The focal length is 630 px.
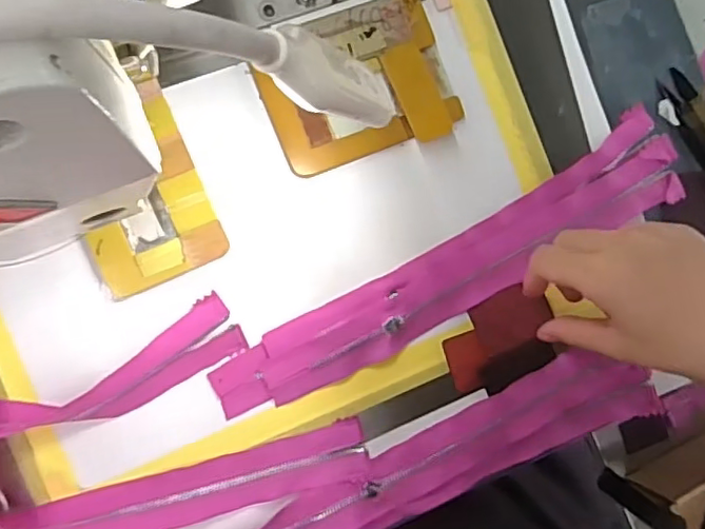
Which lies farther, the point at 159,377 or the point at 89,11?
the point at 159,377

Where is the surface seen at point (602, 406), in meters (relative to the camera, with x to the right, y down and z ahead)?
(0.159, 0.091, 0.403)

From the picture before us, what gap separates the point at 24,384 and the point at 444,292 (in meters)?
0.247

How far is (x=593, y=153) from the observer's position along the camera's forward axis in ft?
1.334

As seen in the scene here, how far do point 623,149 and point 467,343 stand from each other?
0.162 meters

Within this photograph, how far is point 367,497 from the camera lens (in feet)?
1.208

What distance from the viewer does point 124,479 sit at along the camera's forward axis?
356mm

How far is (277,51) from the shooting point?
171 mm

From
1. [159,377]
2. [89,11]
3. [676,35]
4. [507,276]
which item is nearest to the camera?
[89,11]

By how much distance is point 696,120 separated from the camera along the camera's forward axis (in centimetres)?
41.7

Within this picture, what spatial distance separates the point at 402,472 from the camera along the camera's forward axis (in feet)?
1.236

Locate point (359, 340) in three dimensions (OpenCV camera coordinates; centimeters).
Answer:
(0.4, 4.5, 37.3)

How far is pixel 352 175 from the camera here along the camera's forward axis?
1.256 ft

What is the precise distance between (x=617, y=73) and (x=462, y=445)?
0.262 metres

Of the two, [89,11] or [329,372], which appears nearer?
[89,11]

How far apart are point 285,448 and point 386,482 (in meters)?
0.064

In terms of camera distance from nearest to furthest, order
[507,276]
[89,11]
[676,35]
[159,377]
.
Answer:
[89,11], [159,377], [507,276], [676,35]

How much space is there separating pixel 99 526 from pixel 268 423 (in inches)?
4.28

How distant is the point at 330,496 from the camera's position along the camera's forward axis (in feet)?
1.206

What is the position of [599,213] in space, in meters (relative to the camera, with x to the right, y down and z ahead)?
(0.157, -0.033, 0.402)

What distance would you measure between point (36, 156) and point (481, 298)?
291 millimetres

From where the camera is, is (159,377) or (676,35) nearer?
(159,377)

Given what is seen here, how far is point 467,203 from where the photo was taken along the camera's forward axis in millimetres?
395
